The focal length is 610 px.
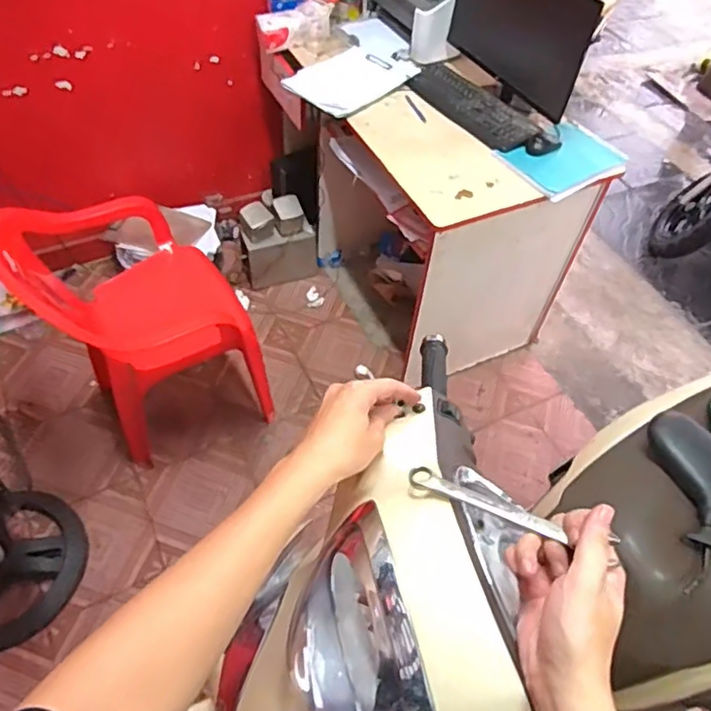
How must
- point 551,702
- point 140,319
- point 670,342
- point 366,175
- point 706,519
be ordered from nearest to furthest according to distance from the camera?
point 551,702 → point 706,519 → point 140,319 → point 366,175 → point 670,342

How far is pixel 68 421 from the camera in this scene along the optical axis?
176.6 centimetres

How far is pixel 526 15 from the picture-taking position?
1.430 metres

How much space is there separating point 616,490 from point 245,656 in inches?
23.30

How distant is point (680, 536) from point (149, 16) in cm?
173.3

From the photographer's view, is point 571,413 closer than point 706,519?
No

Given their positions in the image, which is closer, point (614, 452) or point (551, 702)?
point (551, 702)

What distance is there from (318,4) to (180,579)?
170.9cm

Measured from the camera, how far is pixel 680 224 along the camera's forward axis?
2.430 meters

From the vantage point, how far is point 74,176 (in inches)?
73.39

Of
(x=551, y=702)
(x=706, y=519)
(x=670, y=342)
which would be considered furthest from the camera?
(x=670, y=342)

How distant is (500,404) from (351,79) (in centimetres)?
105.3

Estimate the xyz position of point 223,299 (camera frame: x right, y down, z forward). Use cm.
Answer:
(-32.8, -14.2, 150.1)

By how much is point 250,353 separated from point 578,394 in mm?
1112

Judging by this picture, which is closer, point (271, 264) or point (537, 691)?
point (537, 691)

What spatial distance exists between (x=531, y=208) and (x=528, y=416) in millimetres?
706

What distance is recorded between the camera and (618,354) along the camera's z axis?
2.053 metres

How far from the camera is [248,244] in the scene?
196.6 cm

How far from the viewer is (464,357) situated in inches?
72.90

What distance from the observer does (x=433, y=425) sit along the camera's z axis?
2.008ft

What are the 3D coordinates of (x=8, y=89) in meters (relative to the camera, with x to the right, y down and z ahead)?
(-0.927, -0.712, 1.582)

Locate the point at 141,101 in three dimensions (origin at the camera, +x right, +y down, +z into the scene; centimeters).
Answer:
(-65.5, -77.7, 181.1)

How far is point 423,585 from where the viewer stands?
2.293ft
